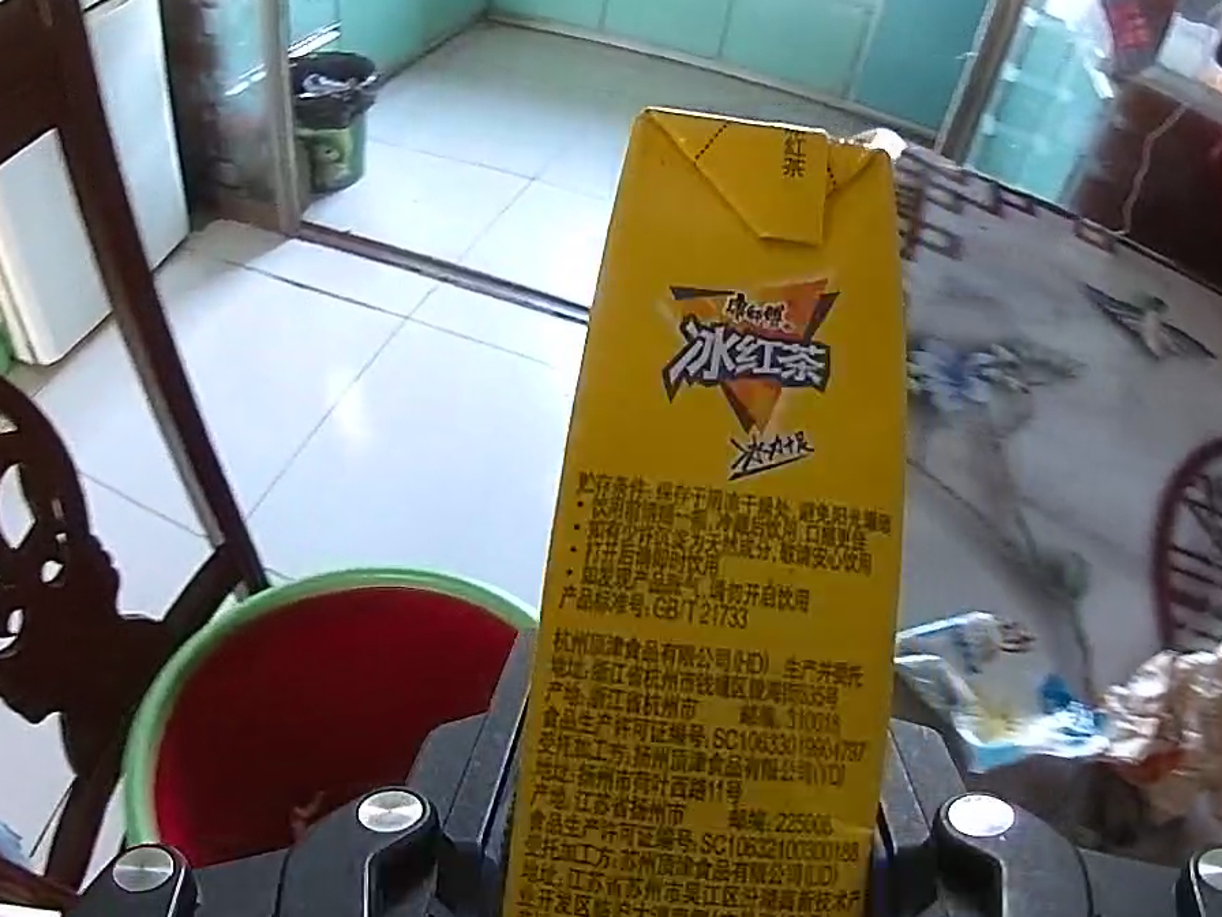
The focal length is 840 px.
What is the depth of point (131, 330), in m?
0.457
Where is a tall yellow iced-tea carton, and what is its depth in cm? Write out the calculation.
Position in the image: (722, 648)
Edge pixels: (534, 646), (889, 691)
Size in the image = sqrt((889 - 534)^2 + (691 - 646)^2) = 358 px
Real size ≈ 3.6 cm
Distance = focal length * real size / size in the image = 840 * 3.6 / 358 = 8.4 cm
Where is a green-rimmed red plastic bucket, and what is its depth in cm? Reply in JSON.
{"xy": [306, 703], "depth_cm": 44.6}
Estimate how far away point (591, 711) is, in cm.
7.8
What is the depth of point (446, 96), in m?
2.192
